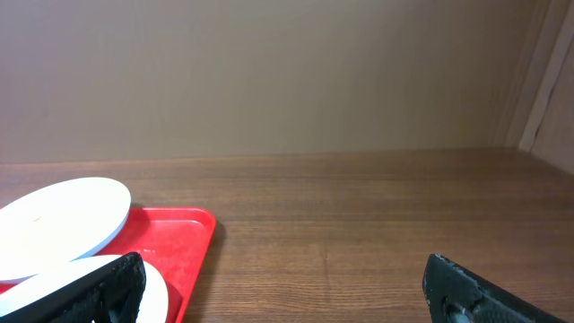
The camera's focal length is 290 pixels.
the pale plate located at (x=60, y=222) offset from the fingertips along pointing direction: 254 mm
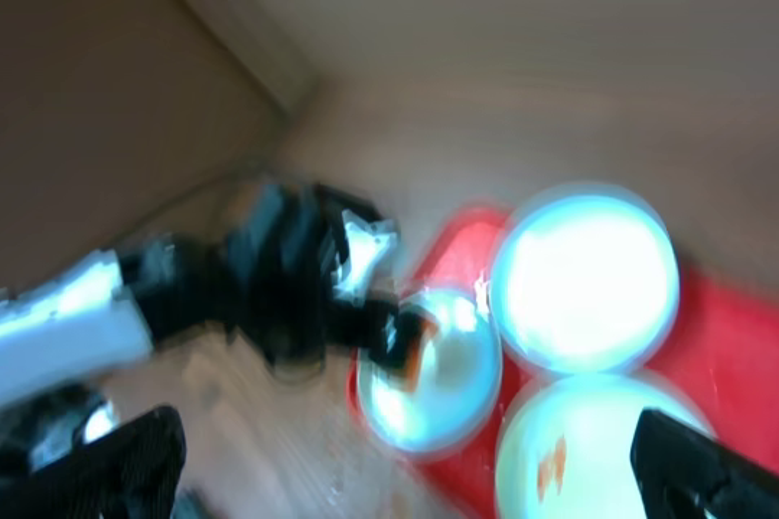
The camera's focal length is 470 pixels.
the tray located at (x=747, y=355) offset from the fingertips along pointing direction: 247 mm
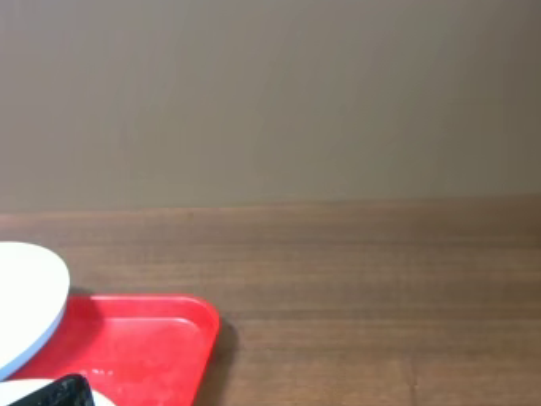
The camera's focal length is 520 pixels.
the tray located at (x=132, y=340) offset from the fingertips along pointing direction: 247 mm
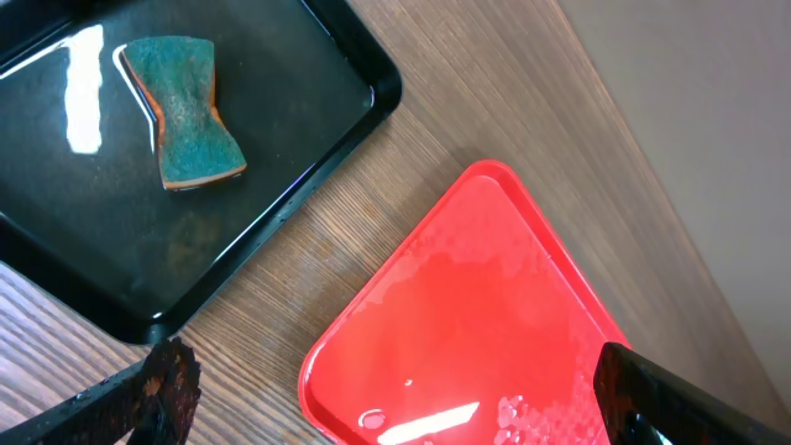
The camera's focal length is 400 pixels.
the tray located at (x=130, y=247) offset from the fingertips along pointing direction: 163 mm
